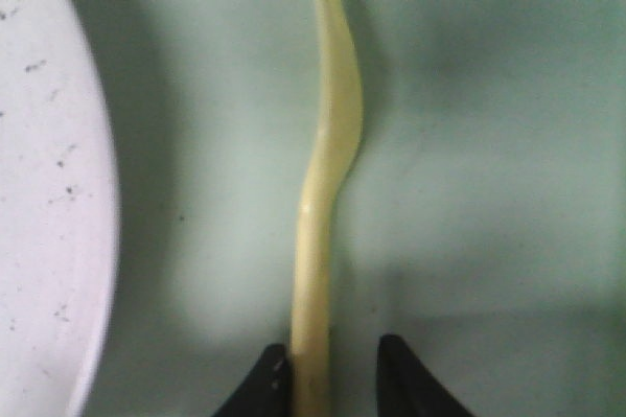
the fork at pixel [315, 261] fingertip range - 3 centimeters
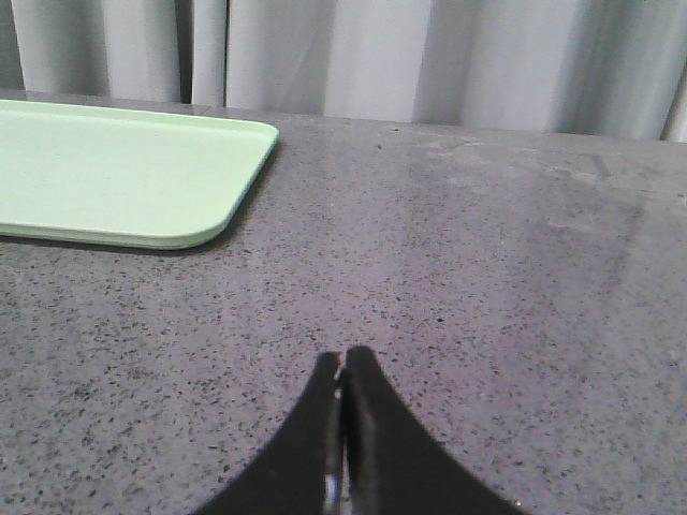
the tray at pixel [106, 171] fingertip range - 37 centimeters
